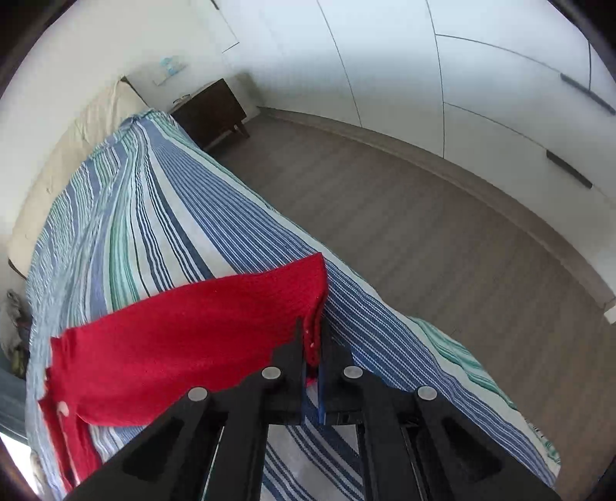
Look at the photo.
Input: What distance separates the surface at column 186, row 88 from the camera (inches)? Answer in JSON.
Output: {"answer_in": 44.4}
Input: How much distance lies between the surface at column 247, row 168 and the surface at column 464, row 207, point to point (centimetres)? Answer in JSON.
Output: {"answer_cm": 103.4}
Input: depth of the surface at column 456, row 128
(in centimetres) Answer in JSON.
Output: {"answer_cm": 51.1}
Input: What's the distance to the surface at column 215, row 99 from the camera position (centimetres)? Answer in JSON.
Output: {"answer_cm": 106.7}
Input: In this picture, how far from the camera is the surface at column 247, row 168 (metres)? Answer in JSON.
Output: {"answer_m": 1.145}
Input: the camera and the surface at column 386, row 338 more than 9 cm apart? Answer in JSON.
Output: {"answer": true}
